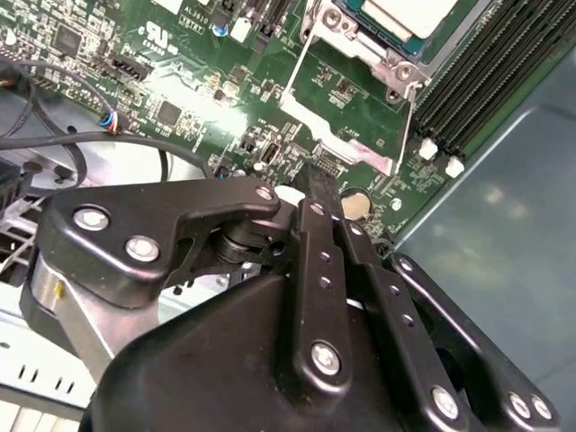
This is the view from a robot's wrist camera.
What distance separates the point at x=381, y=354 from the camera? The point at x=381, y=354 sits about 0.080 m away.
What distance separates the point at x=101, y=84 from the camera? The point at x=101, y=84 sits about 0.190 m away.
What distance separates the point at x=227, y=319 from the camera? The point at x=227, y=319 sits about 0.069 m away.
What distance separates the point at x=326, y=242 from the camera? The point at x=326, y=242 sits about 0.103 m away.
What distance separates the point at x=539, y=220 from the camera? The point at x=539, y=220 sits about 0.157 m away.
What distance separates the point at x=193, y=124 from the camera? The point at x=193, y=124 sits about 0.203 m away.
